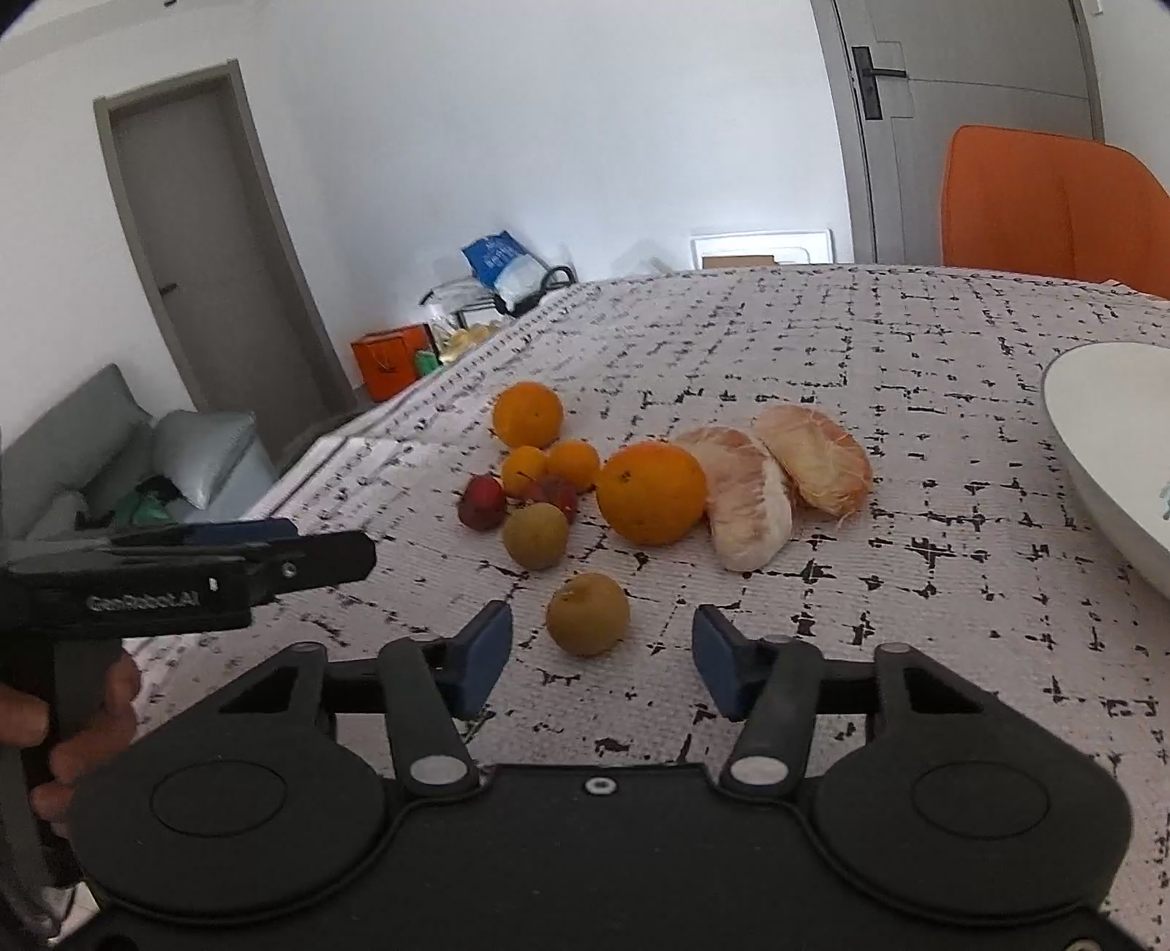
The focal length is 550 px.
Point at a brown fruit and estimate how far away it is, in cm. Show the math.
Position in the image: (589, 613)
Edge pixels: (557, 645), (620, 586)
Size in pixels = sqrt((620 - 557)^2 + (645 - 586)^2) = 86 px
Physical size ≈ 2.8 cm
Distance = focal length * physical size / size in pixels = 550 * 2.8 / 86 = 17.9 cm
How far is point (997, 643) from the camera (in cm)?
13.5
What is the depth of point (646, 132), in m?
1.507
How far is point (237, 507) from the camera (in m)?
1.326
